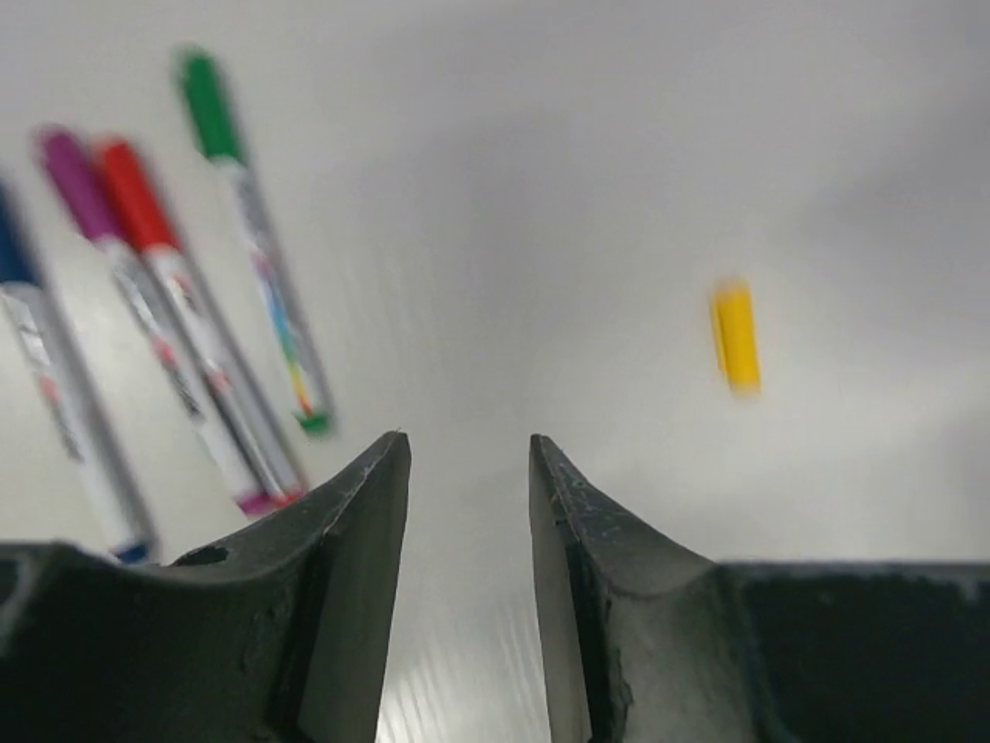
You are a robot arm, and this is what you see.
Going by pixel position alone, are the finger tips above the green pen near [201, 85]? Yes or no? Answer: no
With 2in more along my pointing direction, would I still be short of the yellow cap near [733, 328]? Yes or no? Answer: yes
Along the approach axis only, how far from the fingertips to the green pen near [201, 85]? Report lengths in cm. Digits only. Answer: 12.9
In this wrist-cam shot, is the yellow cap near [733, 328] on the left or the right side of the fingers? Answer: right
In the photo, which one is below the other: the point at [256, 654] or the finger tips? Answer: the point at [256, 654]
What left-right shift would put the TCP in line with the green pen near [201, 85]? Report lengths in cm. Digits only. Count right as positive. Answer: -10.5
